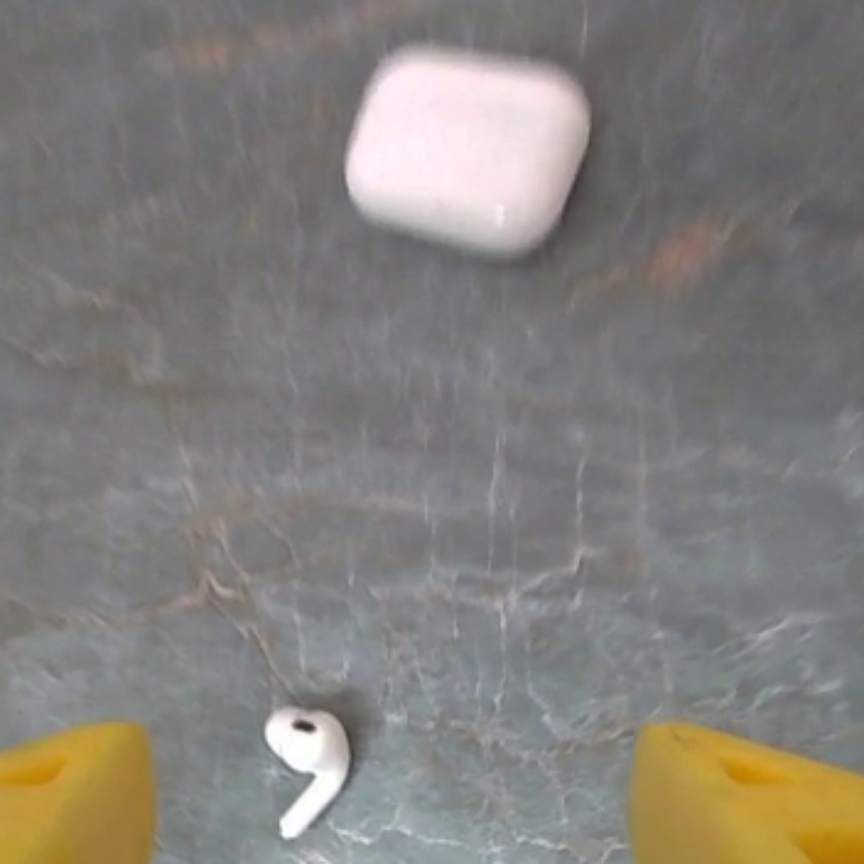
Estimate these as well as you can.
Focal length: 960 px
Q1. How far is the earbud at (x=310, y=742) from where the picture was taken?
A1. The depth is 9.1 inches.

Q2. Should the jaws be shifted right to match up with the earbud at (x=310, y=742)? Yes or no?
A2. No

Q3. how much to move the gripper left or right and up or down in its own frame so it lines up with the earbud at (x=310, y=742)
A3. Move the gripper 0.8 inches left and 4.0 inches down.

